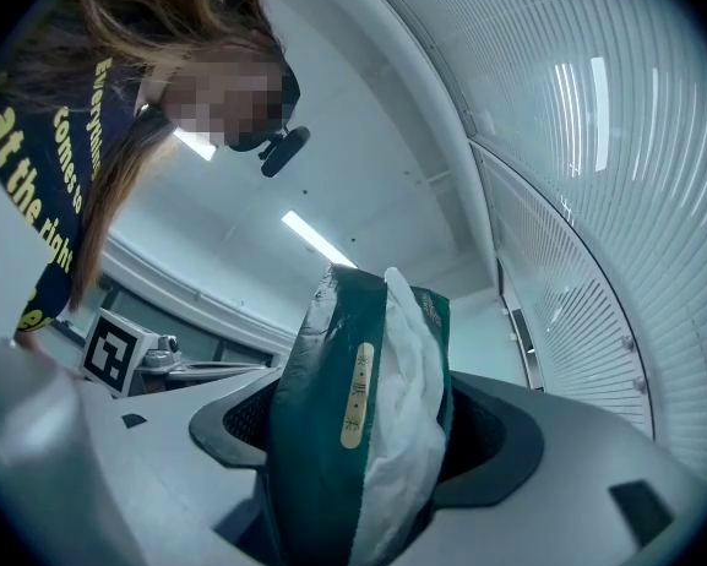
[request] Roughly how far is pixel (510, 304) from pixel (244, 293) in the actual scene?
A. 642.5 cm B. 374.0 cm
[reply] B.
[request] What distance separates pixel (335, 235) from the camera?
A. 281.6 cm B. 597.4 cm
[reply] A.
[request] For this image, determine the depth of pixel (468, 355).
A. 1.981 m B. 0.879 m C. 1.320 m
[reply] A.
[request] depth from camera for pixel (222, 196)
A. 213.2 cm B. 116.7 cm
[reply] A.
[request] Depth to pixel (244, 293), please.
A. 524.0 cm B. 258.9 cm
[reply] B.
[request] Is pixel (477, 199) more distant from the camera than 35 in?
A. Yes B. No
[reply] A.
